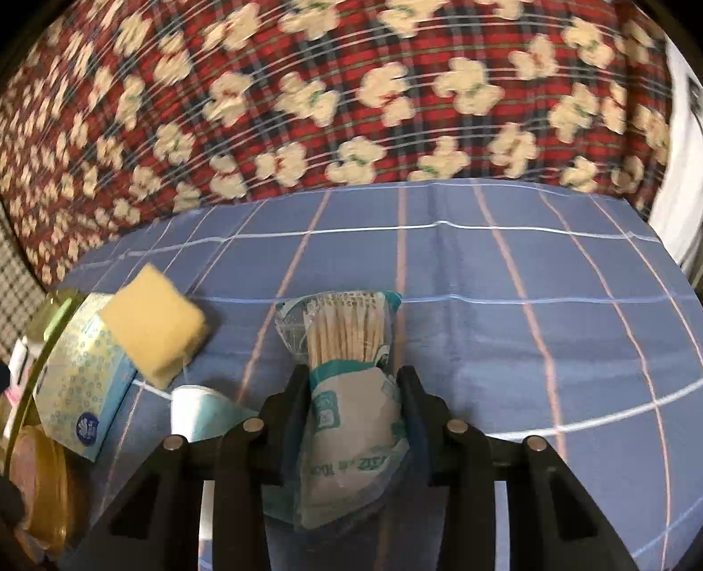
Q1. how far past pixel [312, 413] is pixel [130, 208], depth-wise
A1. That's about 10.8 inches.

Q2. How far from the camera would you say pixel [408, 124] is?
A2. That's 10.8 inches.

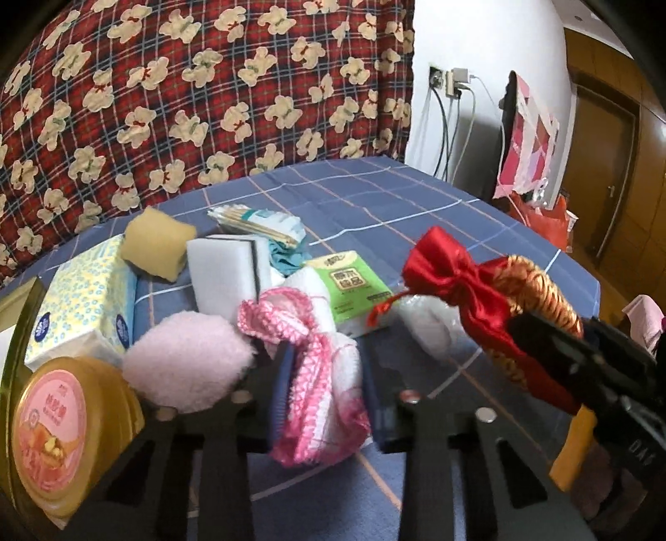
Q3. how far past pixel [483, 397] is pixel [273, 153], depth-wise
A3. That's about 12.9 inches.

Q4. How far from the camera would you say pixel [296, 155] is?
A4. That's 19.1 inches.

